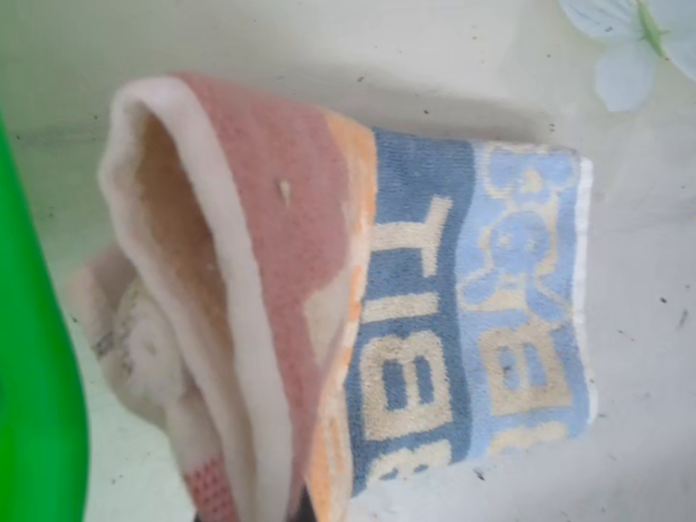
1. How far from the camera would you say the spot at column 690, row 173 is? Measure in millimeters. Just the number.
304
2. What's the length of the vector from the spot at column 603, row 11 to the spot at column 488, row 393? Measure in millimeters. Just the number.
198
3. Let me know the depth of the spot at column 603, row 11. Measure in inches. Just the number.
11.2
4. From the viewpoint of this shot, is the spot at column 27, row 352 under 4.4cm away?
no
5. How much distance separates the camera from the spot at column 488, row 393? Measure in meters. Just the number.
0.240
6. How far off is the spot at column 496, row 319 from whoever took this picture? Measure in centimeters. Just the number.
24.8
